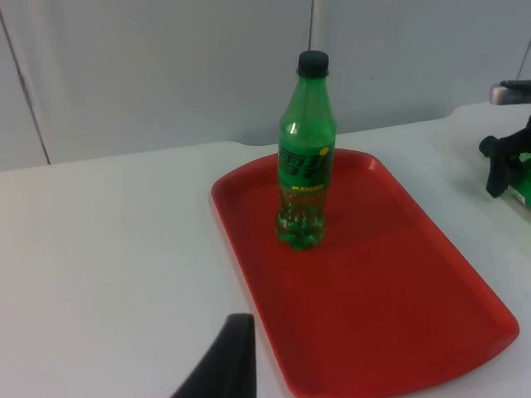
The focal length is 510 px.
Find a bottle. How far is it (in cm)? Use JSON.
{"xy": [307, 141], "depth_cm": 51.8}
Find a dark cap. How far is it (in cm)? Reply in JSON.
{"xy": [312, 61], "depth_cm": 47.9}
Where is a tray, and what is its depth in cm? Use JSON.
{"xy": [380, 311], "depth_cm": 55.4}
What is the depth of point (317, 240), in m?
0.63
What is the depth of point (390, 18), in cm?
75.0
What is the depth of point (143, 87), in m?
0.71
